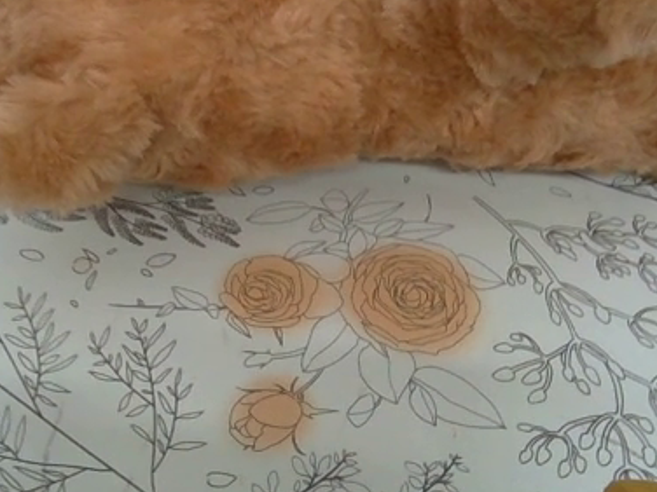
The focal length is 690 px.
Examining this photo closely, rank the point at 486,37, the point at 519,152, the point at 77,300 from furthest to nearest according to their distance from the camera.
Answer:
1. the point at 519,152
2. the point at 77,300
3. the point at 486,37

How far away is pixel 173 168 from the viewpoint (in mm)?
189

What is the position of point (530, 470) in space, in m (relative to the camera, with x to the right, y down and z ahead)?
(0.048, 0.054, 0.171)

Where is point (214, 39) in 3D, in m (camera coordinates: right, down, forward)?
(-0.030, -0.053, 0.175)

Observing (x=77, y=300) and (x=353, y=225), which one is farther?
(x=353, y=225)

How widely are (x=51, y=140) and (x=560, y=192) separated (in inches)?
6.19

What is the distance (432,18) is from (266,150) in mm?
55

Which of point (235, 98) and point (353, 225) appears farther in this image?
point (353, 225)

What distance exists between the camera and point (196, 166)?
192mm

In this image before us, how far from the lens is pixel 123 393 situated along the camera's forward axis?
0.172 metres

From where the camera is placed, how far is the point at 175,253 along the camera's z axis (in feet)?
0.663

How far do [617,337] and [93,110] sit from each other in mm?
153

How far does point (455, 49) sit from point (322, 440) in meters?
0.103

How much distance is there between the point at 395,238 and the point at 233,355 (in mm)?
63

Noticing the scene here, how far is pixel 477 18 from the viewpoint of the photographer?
16.5 cm

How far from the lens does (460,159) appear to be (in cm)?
21.9

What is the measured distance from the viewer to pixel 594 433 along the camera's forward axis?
7.04 inches

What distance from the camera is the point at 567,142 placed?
8.30 inches

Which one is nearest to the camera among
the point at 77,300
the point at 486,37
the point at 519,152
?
the point at 486,37

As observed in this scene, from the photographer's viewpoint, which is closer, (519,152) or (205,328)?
(205,328)

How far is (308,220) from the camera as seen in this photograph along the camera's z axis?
21.5 cm

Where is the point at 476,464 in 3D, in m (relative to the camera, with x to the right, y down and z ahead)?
(0.035, 0.053, 0.170)

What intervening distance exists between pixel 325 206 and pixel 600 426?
0.322 feet
